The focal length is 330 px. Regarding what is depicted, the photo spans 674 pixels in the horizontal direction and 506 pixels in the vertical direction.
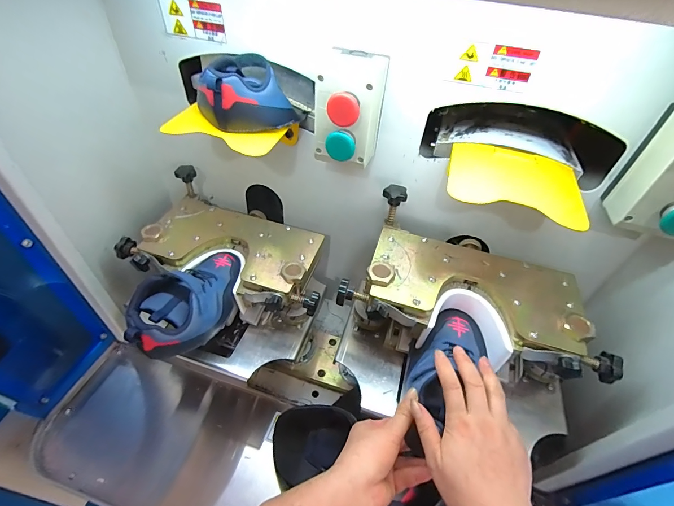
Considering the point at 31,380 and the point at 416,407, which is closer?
the point at 416,407

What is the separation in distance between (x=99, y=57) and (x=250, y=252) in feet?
1.157

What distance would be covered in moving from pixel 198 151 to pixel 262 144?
22.3 centimetres

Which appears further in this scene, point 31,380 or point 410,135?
point 31,380

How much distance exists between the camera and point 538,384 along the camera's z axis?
47.2 centimetres

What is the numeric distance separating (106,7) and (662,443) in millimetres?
871

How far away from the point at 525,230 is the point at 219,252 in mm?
491

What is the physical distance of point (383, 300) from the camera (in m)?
0.433

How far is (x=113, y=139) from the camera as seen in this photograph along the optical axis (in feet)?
1.793

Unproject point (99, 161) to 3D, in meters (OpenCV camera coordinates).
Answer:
(-0.379, -0.145, 0.534)

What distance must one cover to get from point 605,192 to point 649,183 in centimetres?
7.7

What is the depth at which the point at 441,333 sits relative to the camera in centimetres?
46.9

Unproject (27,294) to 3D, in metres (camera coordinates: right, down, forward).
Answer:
(-0.555, 0.075, 0.601)

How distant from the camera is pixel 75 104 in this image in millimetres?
468

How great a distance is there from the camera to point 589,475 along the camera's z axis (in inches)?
17.34

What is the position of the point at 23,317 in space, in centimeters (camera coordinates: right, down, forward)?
(-57.4, 11.7, 61.4)

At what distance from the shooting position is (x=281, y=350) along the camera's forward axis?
0.533 metres

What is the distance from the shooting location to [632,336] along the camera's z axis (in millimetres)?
454

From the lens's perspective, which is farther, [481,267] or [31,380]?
[31,380]

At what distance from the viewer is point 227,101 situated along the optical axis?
1.303ft

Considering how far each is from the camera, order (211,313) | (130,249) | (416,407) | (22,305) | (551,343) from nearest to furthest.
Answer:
(416,407), (551,343), (211,313), (130,249), (22,305)

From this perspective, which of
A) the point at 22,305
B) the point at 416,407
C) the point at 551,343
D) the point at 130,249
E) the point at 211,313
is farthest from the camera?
the point at 22,305

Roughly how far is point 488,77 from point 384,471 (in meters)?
0.448
